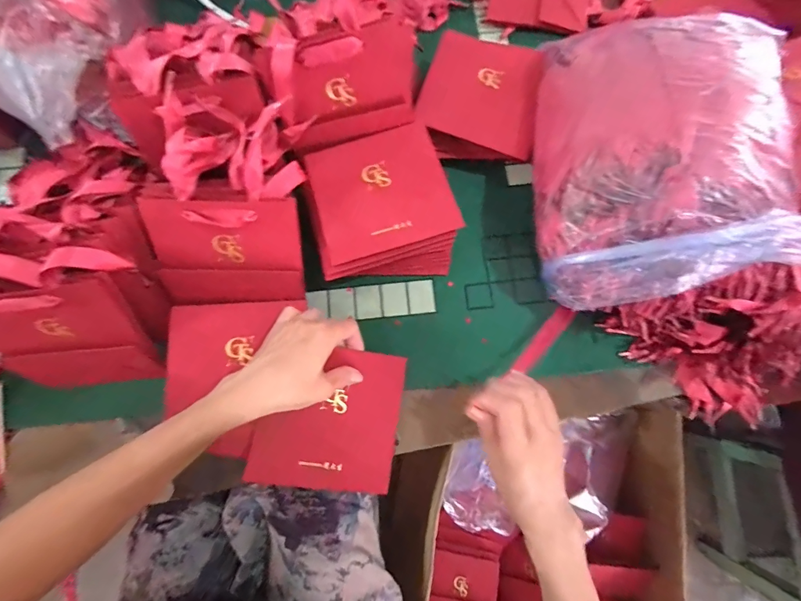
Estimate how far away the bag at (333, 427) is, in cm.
37.4
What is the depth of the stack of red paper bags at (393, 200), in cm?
41.8
